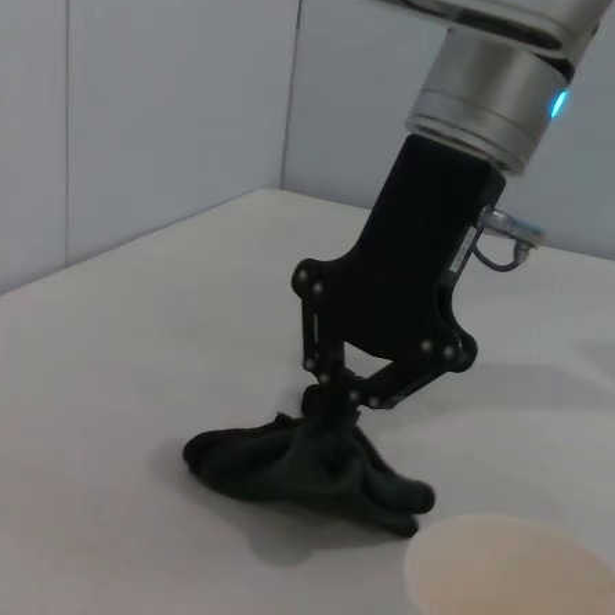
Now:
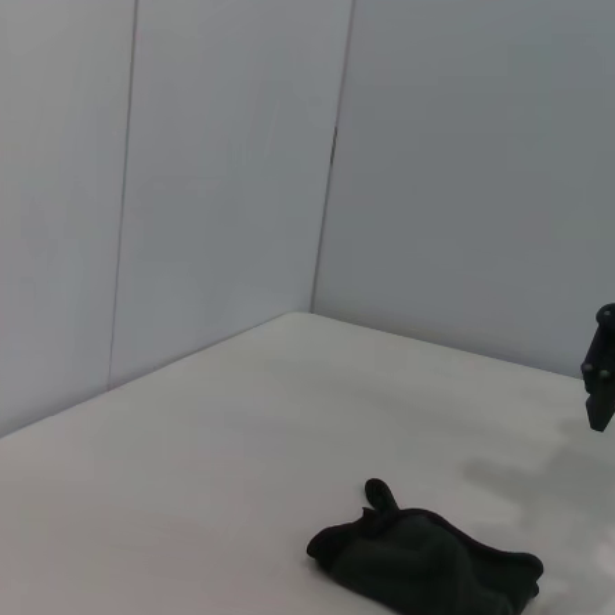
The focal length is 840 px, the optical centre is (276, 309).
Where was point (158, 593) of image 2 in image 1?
[113, 460]
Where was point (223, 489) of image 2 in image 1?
[183, 361]
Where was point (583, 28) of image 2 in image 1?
out of view
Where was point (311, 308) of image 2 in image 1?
[281, 183]
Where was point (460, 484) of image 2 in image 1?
hidden
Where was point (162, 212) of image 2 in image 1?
[112, 77]
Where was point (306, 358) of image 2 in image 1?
[273, 234]
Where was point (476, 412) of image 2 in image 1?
hidden
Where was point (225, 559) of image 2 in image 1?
[183, 426]
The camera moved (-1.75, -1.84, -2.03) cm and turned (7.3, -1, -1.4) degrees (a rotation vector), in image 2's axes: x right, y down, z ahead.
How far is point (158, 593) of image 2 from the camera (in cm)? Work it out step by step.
Same point in image 1: (113, 460)
Lens distortion: small
Corrected for the turn = (113, 460) rotated by (-7.3, 1, 1.4) degrees = (118, 569)
Parallax in x = 118 − 158 = -40 px
Pixels from centre = 118 − 276 = -158 px
Depth = (focal length × move right − pixels from centre × move ahead) / parallax = (840 × (-1.75) − (-158) × (-2.03)) / (-40) = (-1470 − 320.74) / (-40) = -1790.74 / (-40) = 44.8 cm
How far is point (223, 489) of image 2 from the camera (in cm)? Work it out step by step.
Same point in image 1: (183, 361)
Lens distortion: small
Corrected for the turn = (183, 361) rotated by (-7.3, 1, 1.4) degrees = (194, 468)
Parallax in x = 194 − 223 = -29 px
Pixels from centre = 194 − 276 = -82 px
Depth = (focal length × move right − pixels from centre × move ahead) / parallax = (840 × (-1.75) − (-82) × (-2.03)) / (-29) = (-1470 − 166.46) / (-29) = -1636.46 / (-29) = 56.4 cm
